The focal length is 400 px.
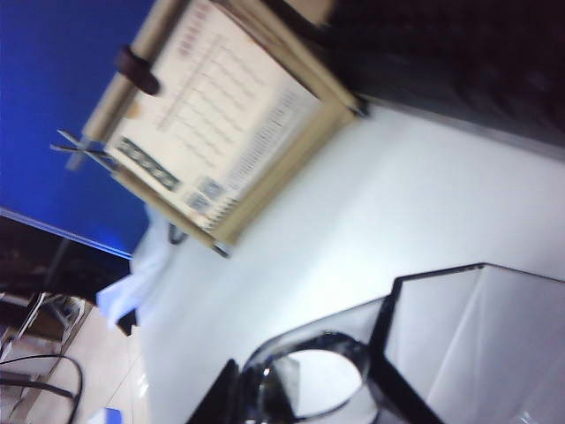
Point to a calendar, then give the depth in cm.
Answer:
(221, 132), 32.5 cm

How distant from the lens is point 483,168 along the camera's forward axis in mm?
212

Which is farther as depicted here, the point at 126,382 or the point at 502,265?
the point at 126,382

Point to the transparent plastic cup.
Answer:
[304, 383]

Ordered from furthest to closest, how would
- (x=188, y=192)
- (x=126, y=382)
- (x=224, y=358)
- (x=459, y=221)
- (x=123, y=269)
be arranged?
(x=126, y=382)
(x=123, y=269)
(x=188, y=192)
(x=224, y=358)
(x=459, y=221)

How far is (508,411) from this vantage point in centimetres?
15.9

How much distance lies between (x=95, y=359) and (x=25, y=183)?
2.839 m

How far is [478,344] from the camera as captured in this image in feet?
0.583

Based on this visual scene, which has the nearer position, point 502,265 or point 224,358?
point 502,265

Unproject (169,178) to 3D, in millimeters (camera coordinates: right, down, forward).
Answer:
(-104, -28, 355)

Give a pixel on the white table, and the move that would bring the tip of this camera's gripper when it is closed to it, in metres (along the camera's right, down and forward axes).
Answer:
(425, 212), offset (0.087, -0.036, 0.134)

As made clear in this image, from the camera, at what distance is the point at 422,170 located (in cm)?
24.3

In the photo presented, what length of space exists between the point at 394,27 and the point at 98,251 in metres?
1.003

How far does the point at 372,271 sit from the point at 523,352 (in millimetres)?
93

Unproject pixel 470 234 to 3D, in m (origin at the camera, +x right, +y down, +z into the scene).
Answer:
(0.092, 0.012, 0.203)

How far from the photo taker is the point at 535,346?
0.530ft

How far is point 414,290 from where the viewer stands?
214 millimetres

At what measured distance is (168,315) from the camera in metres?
0.436

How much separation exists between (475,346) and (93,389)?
3110mm

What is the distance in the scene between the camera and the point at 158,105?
0.324m
